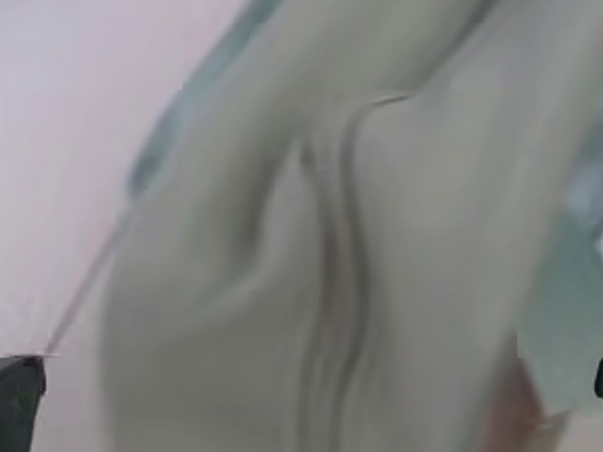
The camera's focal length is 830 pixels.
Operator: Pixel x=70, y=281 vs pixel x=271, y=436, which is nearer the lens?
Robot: pixel x=271, y=436
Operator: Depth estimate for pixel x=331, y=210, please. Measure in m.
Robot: 0.142 m
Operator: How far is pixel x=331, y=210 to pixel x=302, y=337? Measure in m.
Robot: 0.024 m
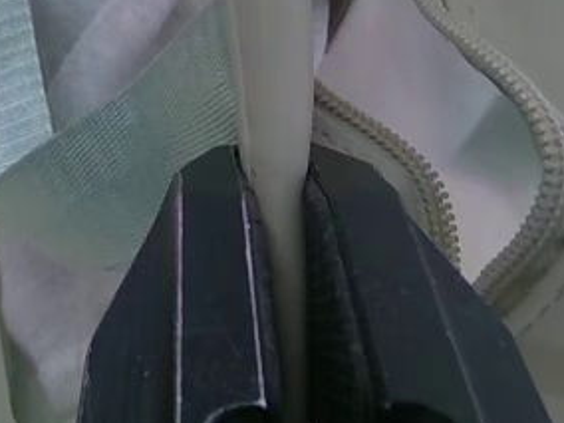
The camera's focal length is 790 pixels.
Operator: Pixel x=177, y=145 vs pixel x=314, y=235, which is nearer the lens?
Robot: pixel x=314, y=235
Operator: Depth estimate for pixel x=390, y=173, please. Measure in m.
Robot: 0.092 m
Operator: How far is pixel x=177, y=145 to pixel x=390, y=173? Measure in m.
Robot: 0.031 m
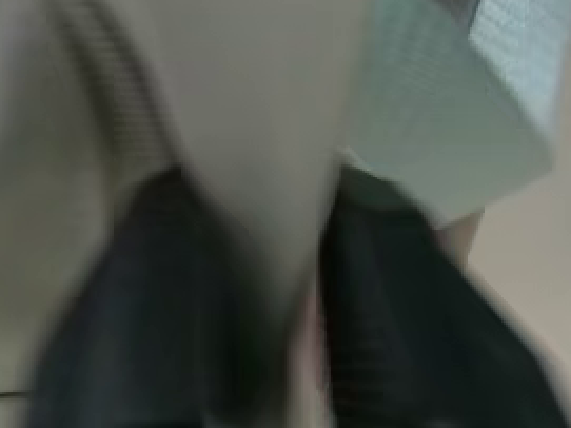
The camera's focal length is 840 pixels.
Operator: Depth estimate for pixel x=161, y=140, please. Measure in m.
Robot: 0.089 m
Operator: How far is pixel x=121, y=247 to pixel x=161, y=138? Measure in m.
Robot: 0.019 m
